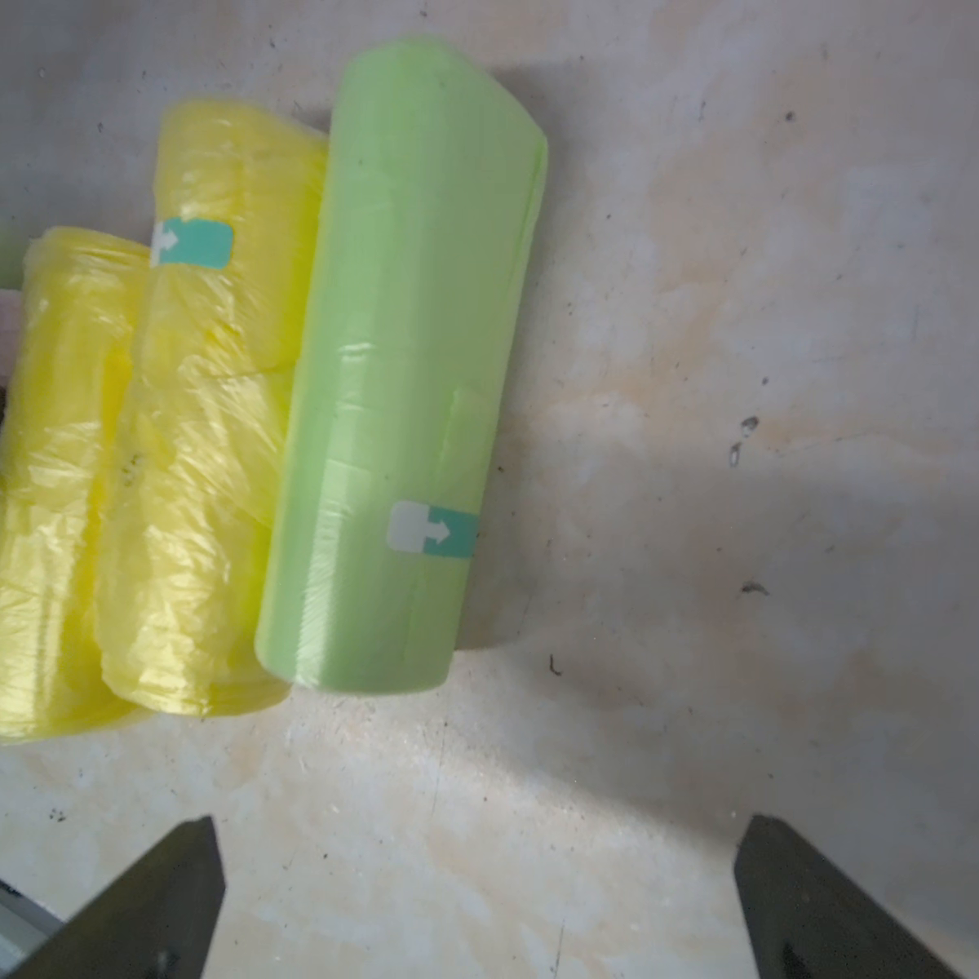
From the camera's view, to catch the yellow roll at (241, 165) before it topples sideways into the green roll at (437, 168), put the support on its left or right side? Right.
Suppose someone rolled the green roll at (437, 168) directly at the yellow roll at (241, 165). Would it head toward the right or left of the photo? Left.
